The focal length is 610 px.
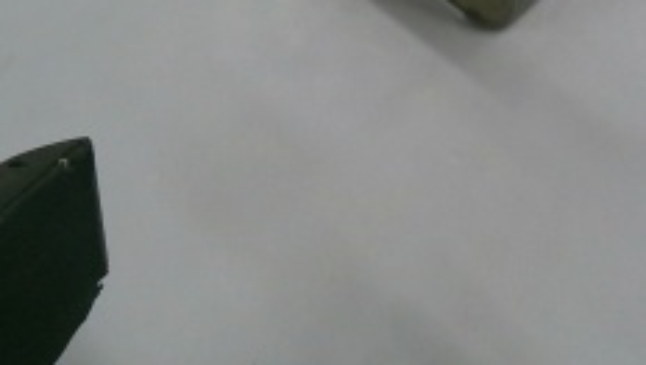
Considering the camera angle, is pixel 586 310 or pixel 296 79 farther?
pixel 296 79

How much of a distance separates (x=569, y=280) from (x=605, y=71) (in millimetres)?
78

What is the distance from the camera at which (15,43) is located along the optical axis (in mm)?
209

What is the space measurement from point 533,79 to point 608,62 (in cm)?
2.9

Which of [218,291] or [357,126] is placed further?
[357,126]

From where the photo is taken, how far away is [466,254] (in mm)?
180

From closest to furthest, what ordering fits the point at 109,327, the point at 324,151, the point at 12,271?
1. the point at 12,271
2. the point at 109,327
3. the point at 324,151

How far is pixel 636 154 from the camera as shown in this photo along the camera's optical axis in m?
0.194

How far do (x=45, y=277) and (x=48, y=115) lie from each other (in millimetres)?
137

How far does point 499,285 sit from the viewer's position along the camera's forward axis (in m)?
0.177

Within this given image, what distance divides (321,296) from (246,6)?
0.107 meters

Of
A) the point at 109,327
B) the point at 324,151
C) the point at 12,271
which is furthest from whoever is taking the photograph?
the point at 324,151

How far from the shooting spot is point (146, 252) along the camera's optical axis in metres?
0.180

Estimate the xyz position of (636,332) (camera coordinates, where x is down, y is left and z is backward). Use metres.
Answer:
(0.042, -0.088, -0.172)

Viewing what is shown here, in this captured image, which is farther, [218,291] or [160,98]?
[160,98]

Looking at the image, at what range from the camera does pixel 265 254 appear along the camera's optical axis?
7.09 inches

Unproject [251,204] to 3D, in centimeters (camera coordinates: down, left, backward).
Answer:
(0.6, 2.1, -18.6)

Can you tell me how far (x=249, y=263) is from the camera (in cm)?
17.9

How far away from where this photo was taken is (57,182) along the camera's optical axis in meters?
0.079

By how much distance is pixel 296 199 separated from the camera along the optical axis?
18.7cm

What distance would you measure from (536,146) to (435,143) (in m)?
0.033

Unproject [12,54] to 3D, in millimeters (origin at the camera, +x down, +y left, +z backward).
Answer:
(-44, 106, -206)

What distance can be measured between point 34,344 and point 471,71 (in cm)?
16.6
